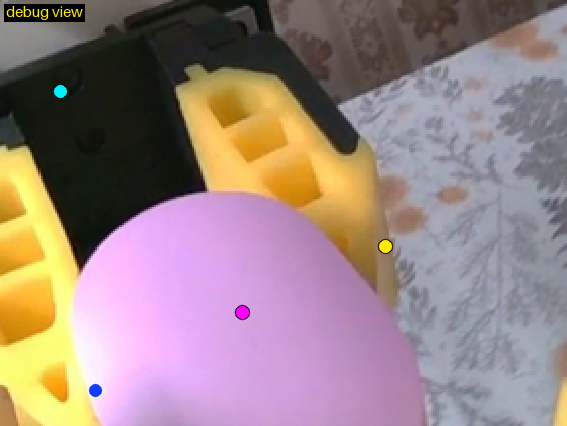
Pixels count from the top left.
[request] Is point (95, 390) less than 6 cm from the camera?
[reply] No
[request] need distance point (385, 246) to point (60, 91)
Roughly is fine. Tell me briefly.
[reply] Point (60, 91) lies at a distance from point (385, 246) of about 8 cm.
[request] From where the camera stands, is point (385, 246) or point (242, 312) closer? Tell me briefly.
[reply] In the depth comparison of point (385, 246) and point (242, 312), the closer one is point (242, 312).
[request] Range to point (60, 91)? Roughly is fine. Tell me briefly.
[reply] Point (60, 91) has a depth from the camera of 17 cm.
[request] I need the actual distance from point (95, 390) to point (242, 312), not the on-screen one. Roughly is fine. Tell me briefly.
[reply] distance from point (95, 390) to point (242, 312) is roughly 2 cm
